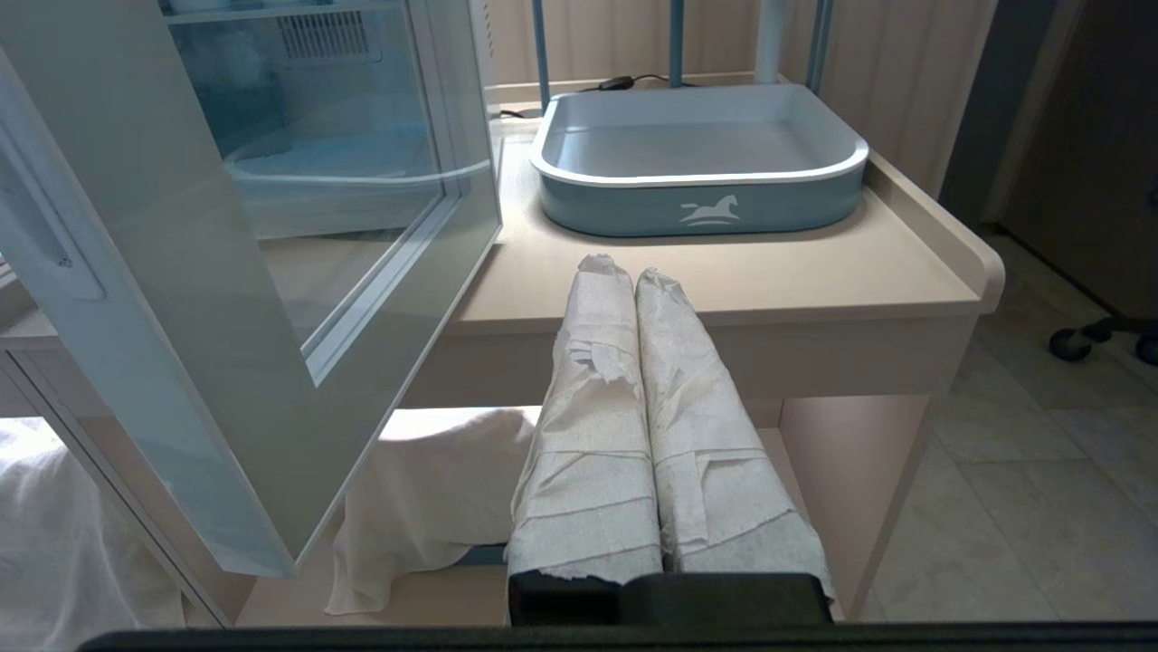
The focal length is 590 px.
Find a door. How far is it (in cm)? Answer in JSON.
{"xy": [181, 300], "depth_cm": 20.4}
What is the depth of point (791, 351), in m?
0.495
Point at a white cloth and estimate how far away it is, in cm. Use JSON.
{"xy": [435, 489], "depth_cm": 75.0}
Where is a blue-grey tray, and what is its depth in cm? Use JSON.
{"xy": [697, 162], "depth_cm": 73.4}
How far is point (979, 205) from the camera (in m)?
2.323
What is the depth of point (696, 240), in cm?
56.7
